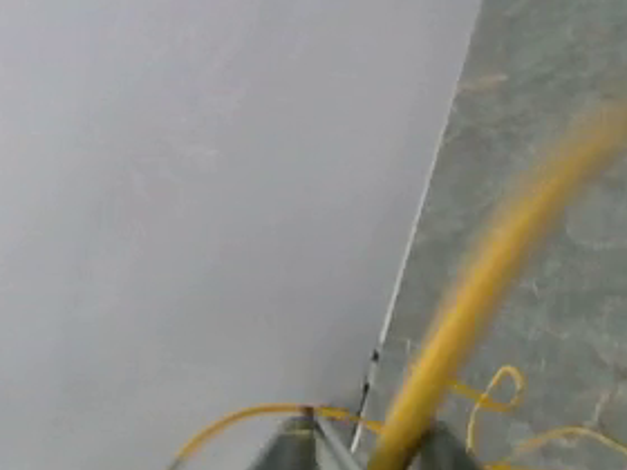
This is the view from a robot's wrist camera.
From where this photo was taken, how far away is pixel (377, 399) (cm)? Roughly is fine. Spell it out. seventy-one centimetres
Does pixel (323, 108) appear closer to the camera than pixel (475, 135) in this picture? no
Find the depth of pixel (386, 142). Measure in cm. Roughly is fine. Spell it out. seventy-seven centimetres
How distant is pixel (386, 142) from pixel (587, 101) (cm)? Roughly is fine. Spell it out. twenty-seven centimetres
